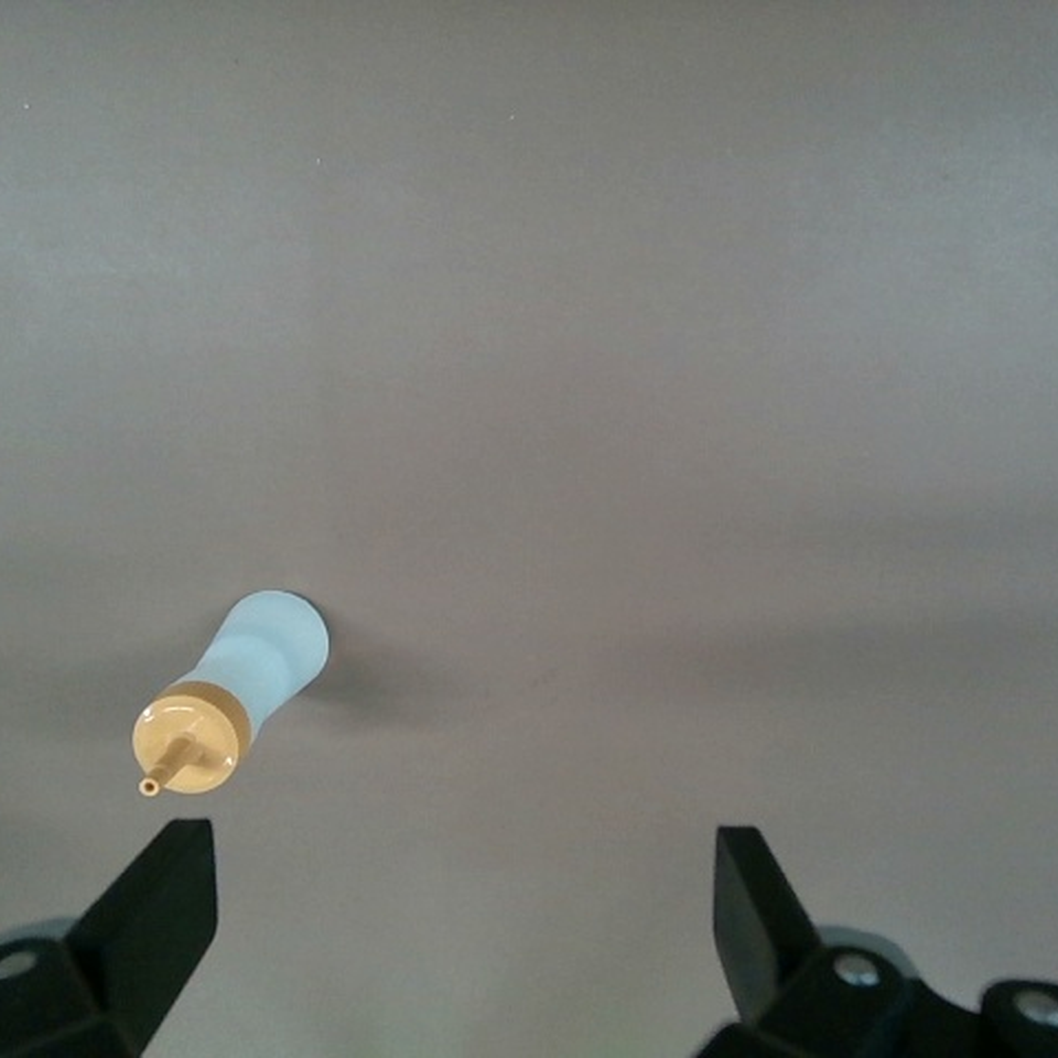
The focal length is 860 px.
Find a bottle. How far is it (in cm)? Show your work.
Pixel: (265, 655)
Edge pixels: (193, 670), (258, 726)
Apparent span = √((258 − 193)² + (726 − 670)²) = 86 px
Real span ≈ 4.6 cm
Depth = focal length × real span / apparent span = 860 × 4.6 / 86 = 46.0 cm
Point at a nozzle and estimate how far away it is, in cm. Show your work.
Pixel: (181, 750)
Edge pixels: (142, 792), (195, 739)
Apparent span = √((195 − 142)² + (792 − 739)²) = 75 px
Real span ≈ 3.4 cm
Depth = focal length × real span / apparent span = 860 × 3.4 / 75 = 39.0 cm
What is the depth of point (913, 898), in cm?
61.0
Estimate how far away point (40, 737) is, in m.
0.588
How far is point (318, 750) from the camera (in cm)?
58.8
